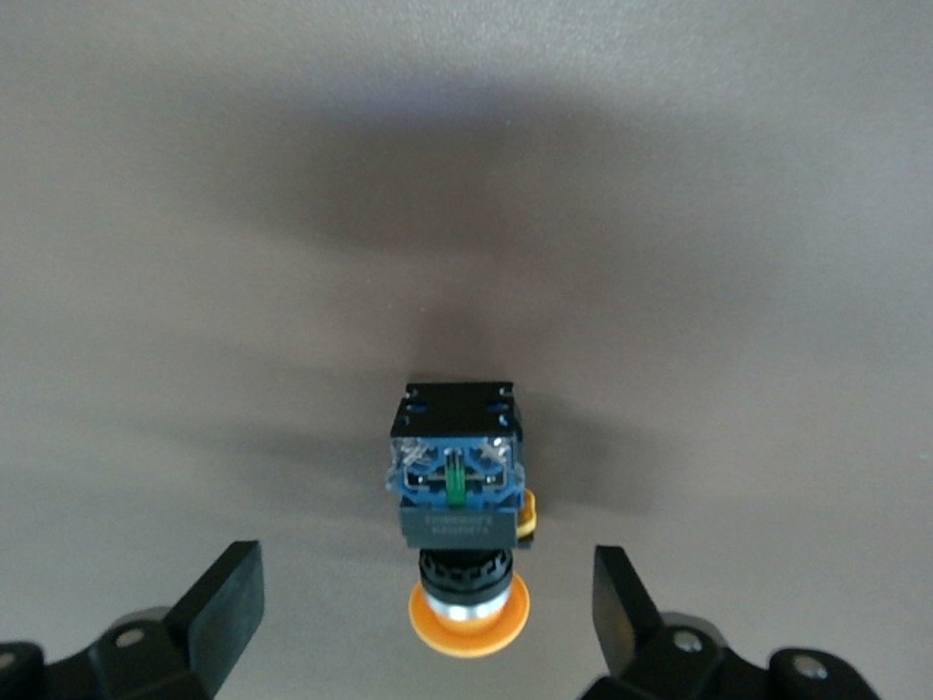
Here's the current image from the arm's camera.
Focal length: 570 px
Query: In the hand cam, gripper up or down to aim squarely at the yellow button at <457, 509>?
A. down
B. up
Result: B.
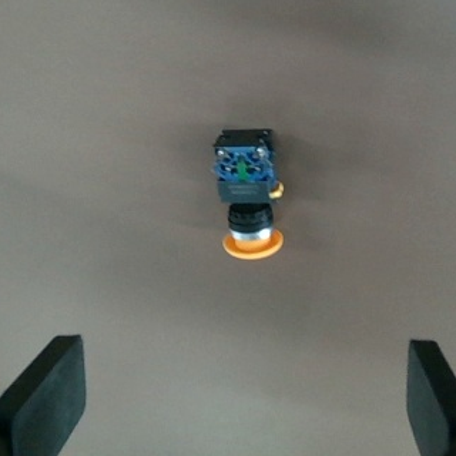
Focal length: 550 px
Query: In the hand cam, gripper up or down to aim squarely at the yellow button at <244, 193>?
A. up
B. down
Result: A.
